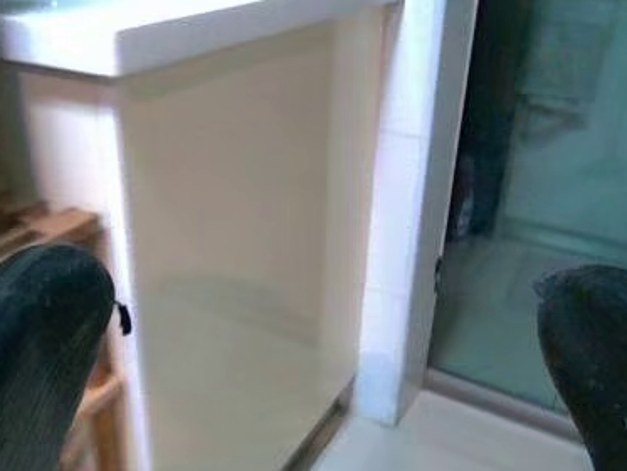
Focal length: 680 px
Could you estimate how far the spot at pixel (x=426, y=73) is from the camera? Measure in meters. 0.919
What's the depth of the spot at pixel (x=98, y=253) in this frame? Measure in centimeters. 60.7
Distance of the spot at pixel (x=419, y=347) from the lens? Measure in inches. 44.8
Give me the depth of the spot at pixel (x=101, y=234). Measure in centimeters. 59.7
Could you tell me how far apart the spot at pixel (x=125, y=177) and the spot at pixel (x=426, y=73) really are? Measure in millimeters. 498
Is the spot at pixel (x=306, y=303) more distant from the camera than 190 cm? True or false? false
